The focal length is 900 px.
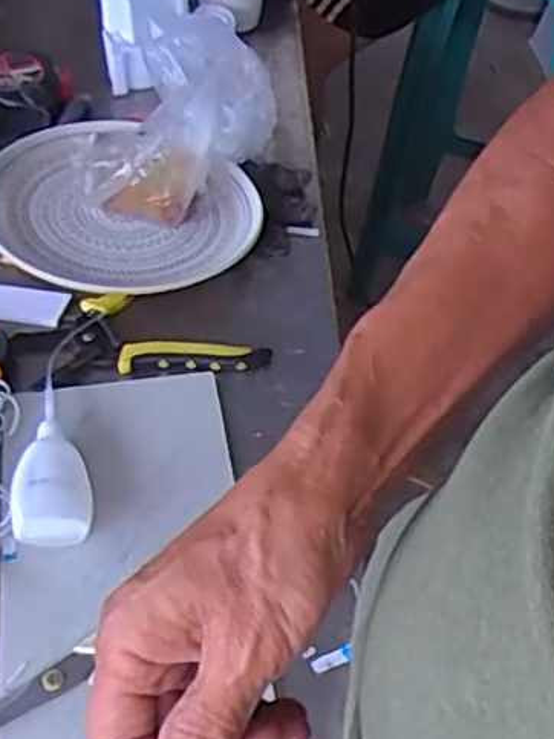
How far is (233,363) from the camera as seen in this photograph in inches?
24.37

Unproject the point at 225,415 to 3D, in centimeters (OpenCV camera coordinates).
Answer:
(-3.4, 3.1, 60.2)

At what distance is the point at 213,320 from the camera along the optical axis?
2.112ft

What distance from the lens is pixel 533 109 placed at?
0.40 m

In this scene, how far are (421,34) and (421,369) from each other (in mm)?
1210

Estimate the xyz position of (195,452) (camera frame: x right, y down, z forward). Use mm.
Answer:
(-52, 53, 579)

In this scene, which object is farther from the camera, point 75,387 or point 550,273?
point 75,387

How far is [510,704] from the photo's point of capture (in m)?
0.24

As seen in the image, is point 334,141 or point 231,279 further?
point 334,141

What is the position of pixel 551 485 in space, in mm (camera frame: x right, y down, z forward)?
(76, 32, 250)

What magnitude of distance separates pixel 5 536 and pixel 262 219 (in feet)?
1.03

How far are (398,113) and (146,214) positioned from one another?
100.1 cm

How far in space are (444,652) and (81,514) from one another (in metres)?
0.30

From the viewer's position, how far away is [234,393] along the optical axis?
0.61 m

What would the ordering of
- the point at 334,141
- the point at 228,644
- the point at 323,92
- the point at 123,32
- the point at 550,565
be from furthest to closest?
the point at 334,141 > the point at 323,92 > the point at 123,32 > the point at 228,644 > the point at 550,565

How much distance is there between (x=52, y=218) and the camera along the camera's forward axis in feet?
2.25

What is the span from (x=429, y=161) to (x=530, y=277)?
1536 millimetres

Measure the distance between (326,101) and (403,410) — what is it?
1218 millimetres

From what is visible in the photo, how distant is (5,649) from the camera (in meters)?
0.48

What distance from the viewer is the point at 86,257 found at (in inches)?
25.80

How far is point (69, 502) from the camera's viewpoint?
1.690ft

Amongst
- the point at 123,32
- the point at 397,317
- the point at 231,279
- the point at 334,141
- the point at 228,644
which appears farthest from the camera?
the point at 334,141

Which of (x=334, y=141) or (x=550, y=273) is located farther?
(x=334, y=141)
